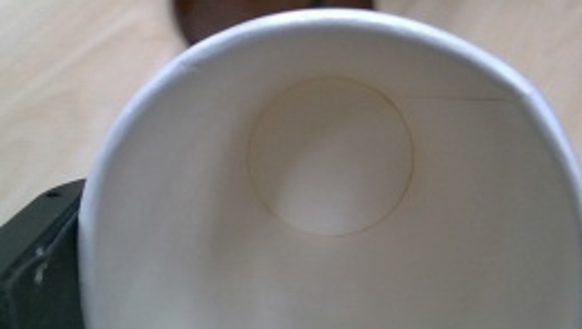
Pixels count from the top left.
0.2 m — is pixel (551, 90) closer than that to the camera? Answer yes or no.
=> no
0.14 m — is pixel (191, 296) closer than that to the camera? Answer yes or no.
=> yes
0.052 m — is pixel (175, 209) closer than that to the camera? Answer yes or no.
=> no
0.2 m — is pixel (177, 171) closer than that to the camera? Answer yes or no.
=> yes
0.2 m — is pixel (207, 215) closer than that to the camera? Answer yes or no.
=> yes
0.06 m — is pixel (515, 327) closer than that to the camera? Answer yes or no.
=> no
